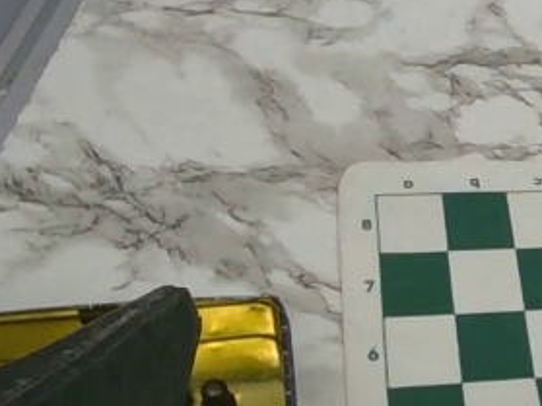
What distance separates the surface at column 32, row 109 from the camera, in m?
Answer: 0.511 m.
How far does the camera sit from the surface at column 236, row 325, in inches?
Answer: 15.5 in.
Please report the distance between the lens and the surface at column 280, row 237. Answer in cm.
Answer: 45.6 cm.
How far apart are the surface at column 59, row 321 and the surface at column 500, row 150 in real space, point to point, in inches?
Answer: 9.8 in.
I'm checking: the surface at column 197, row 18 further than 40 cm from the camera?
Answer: Yes.
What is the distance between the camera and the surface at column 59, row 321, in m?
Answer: 0.397 m.
